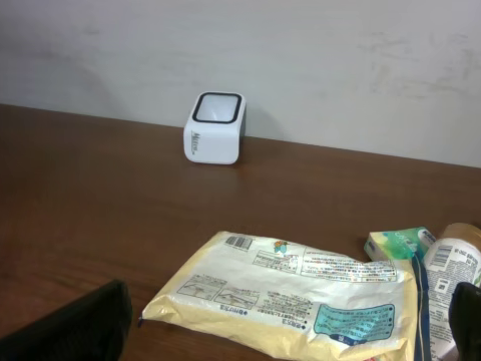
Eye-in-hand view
Q: how far are the fingertips from the packet seen at x=306, y=304? Round it.
Answer:
18cm.
How far should I advance the hand so its fingertips are level with the teal label seen at x=353, y=326? Round it.
Answer:
10cm.
Which way is the teal label seen at x=353, y=326 from the fingertips, left or right, and how far? Round it.
Answer:
Right by 5cm.
